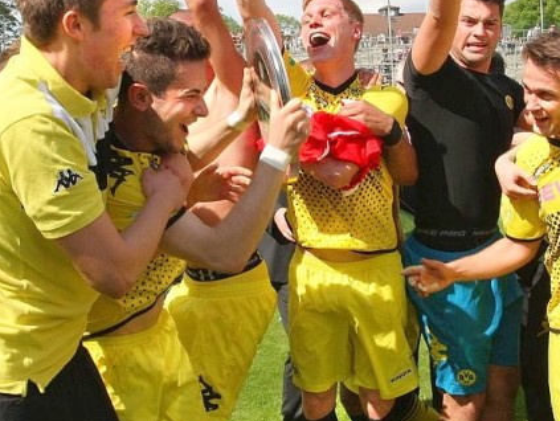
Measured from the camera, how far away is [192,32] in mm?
3050

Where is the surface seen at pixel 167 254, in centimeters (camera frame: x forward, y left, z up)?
(267, 35, -14)

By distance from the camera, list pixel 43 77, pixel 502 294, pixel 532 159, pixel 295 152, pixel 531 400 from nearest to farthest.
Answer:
pixel 43 77 → pixel 295 152 → pixel 532 159 → pixel 502 294 → pixel 531 400

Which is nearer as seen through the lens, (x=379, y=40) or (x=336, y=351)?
(x=336, y=351)

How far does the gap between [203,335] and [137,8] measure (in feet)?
5.80

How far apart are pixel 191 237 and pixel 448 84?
1.91 metres

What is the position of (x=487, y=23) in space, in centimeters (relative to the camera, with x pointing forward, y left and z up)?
(418, -100, 90)

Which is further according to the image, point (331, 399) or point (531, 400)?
point (531, 400)

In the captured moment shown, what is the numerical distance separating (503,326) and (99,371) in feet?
6.86

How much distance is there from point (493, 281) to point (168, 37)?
200cm

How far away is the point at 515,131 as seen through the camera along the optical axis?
4429mm

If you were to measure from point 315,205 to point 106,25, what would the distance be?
177 centimetres

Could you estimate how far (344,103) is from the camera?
12.3 feet

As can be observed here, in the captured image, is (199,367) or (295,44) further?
(295,44)

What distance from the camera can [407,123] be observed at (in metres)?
4.08

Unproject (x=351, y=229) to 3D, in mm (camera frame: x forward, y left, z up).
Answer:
(3832, -317, -85)

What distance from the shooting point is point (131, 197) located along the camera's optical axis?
270 centimetres

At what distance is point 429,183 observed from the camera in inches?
159

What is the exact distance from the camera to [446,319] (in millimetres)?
4009

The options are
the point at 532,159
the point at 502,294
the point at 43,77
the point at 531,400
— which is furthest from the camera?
the point at 531,400

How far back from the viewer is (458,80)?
4.02 metres

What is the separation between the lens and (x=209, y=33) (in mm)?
3695

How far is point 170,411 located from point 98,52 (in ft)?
4.45
